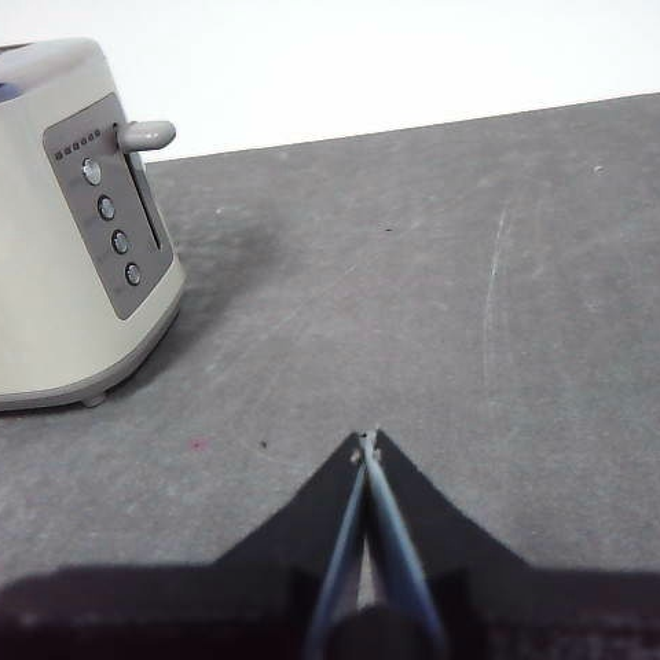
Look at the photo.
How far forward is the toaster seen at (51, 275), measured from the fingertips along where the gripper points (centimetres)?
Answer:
20.2
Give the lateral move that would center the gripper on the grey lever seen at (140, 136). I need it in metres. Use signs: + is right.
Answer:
-0.128
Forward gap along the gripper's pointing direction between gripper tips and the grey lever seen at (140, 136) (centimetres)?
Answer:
26.4
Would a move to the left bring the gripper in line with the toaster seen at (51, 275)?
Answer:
yes
